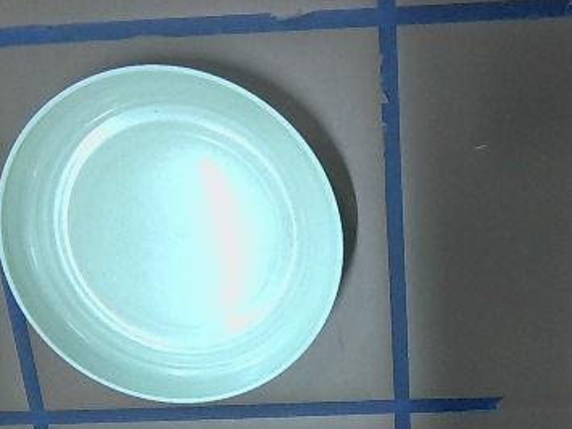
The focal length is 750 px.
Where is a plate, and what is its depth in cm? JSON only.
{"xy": [168, 224], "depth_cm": 44.6}
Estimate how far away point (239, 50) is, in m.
0.42
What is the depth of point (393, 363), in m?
0.48
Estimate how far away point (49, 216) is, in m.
0.44
